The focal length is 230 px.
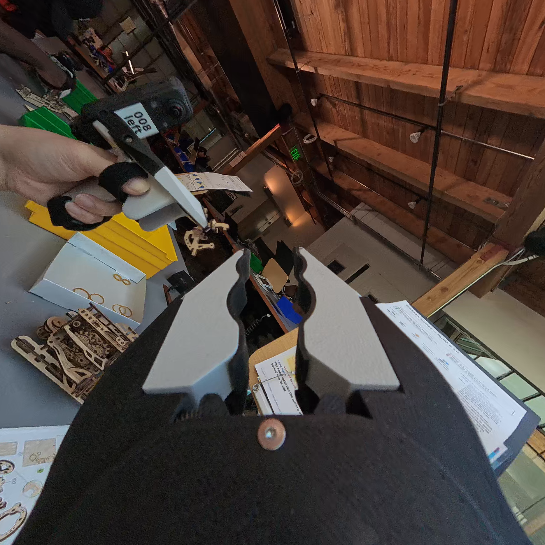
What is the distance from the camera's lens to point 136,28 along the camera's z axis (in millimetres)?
4637

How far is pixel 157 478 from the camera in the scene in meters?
0.045

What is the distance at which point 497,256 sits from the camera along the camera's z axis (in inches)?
93.79

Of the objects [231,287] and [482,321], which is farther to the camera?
[482,321]

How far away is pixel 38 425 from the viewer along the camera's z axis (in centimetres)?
27.0

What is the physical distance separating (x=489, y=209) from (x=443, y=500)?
361.9 cm

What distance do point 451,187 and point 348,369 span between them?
3.800 m

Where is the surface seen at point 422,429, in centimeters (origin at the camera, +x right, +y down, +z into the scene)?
(3.5, 3.6, 5.4)

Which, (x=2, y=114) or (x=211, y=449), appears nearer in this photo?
(x=211, y=449)

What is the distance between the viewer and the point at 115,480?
44mm

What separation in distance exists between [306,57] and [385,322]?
16.311 ft

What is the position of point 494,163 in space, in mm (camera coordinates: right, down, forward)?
(2386, -1169, 2486)

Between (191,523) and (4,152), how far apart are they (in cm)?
29.8

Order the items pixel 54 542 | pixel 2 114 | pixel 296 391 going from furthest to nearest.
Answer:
pixel 2 114 > pixel 296 391 > pixel 54 542

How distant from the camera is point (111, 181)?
212mm

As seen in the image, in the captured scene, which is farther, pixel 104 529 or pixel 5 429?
pixel 5 429

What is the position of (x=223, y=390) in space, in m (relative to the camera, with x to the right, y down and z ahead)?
(-0.015, 0.035, 0.071)

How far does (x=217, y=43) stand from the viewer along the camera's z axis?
3.961 m

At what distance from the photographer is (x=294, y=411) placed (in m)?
0.410

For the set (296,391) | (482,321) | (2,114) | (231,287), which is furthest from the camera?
(482,321)

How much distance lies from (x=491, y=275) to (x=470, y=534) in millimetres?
3912

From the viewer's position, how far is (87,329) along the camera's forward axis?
32.9 centimetres
